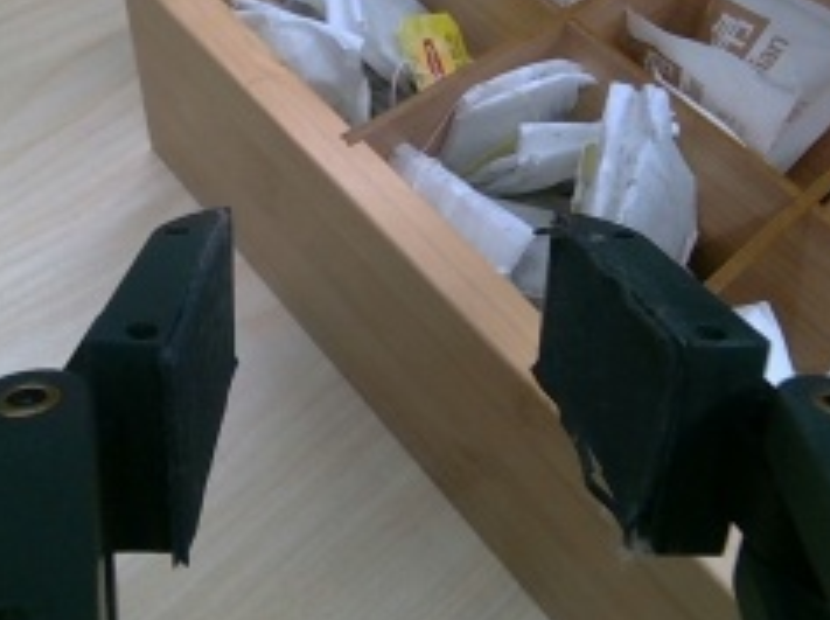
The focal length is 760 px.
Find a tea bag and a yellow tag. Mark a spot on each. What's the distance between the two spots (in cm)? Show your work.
Tea bag: pixel (316, 47), depth ≈ 17.9 cm
Yellow tag: pixel (429, 33), depth ≈ 19.9 cm
Offset in the image plane ≈ 3.0 cm
Depth offset = 19.9 − 17.9 = 2.0 cm
Straight-line distance = √(offset in the image plane² + depth offset²) = √(3.0² + 2.0²) = 3.6 cm
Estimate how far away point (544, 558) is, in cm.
16.8
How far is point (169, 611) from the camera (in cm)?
17.8
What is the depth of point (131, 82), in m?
0.269
